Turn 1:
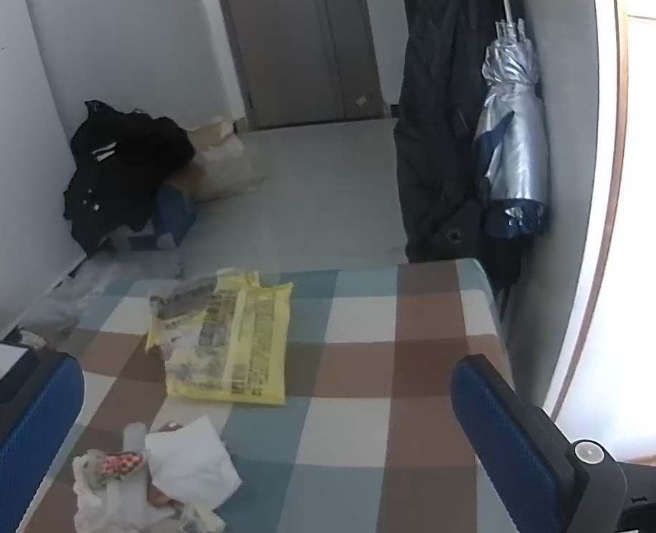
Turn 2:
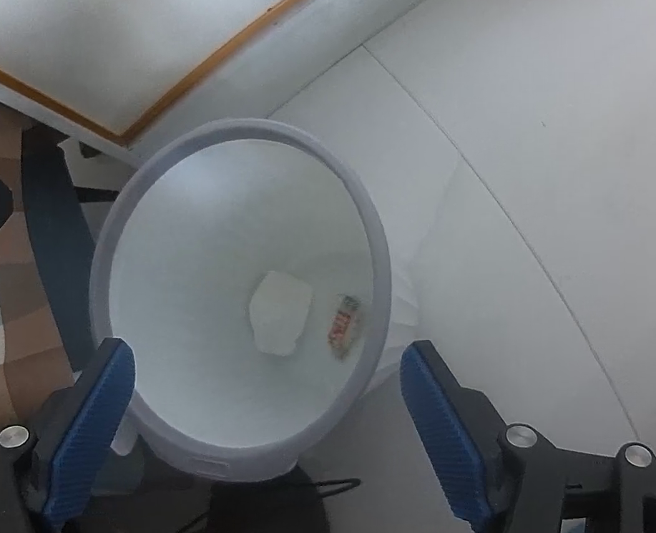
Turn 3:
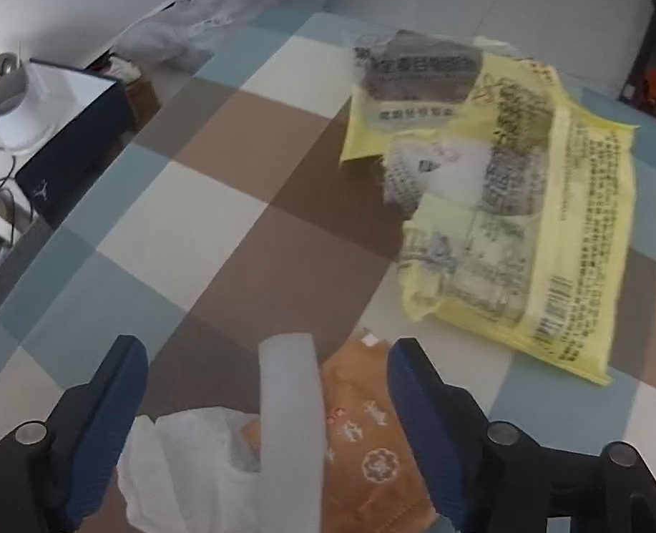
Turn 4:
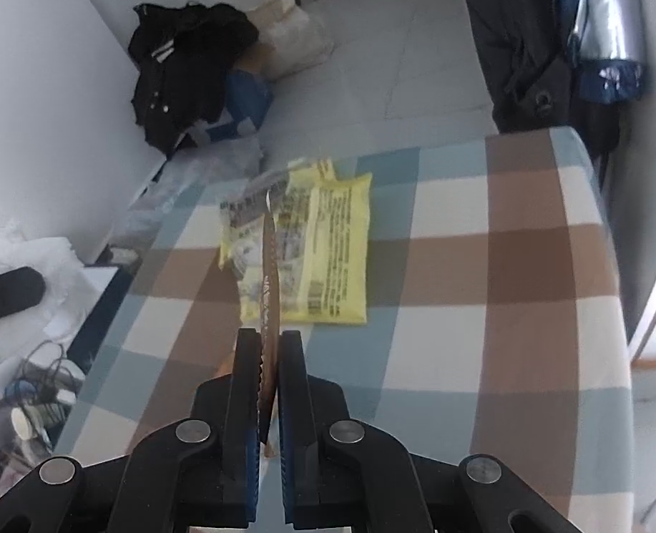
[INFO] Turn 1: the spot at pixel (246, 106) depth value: 8.5 feet
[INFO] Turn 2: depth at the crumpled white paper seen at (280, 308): 1.4 feet
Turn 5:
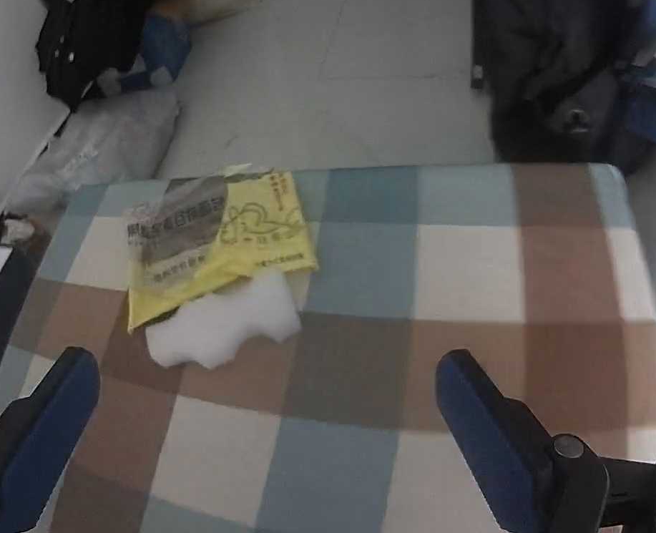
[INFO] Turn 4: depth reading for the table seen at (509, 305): 0.9 feet
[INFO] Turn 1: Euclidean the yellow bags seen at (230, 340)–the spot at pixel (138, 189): 3.3 feet
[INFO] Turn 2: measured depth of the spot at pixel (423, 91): 1.5 feet
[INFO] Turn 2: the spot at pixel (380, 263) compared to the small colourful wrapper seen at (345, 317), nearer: the spot at pixel (380, 263)
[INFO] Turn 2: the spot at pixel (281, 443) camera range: 0.6 feet
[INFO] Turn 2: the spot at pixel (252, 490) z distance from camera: 1.3 feet
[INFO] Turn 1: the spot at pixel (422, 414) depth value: 1.0 feet
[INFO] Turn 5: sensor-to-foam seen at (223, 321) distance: 0.8 feet
